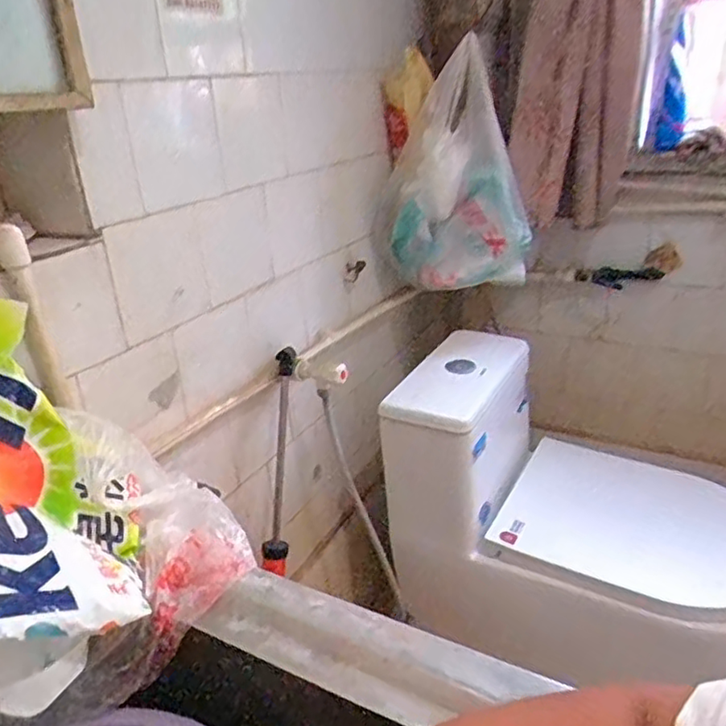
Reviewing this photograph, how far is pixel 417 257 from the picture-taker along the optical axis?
1.083 meters

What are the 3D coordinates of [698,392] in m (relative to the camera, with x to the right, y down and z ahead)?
(0.694, 0.061, 1.289)

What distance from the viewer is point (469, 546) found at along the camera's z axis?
1041 millimetres

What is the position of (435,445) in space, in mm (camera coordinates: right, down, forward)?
(115, 131, 991)

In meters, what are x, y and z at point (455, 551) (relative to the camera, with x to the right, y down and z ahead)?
(0.158, 0.320, 1.056)

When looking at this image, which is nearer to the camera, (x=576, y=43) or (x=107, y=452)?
(x=107, y=452)

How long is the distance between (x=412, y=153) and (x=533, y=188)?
0.722ft

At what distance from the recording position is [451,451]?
986 mm

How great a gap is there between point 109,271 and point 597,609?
83.8cm

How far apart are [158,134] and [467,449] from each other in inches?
24.57

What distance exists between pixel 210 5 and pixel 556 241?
70.7 centimetres

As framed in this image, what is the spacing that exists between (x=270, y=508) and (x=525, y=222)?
62.2 centimetres

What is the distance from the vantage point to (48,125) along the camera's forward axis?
0.631 metres

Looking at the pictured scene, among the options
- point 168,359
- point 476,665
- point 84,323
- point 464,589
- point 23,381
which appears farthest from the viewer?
point 464,589

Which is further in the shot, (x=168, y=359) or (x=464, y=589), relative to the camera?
(x=464, y=589)

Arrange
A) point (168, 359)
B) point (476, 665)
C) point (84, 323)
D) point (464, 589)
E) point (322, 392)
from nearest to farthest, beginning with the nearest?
point (476, 665) → point (84, 323) → point (168, 359) → point (322, 392) → point (464, 589)

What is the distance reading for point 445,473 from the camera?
1004mm

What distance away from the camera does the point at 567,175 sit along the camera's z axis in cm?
101.9

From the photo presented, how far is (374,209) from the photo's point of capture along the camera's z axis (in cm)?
105.6

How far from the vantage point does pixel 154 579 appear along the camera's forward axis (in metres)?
0.531

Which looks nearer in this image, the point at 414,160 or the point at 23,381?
the point at 23,381

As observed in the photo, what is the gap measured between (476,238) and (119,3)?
0.610m

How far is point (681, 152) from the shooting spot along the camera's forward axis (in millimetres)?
1008
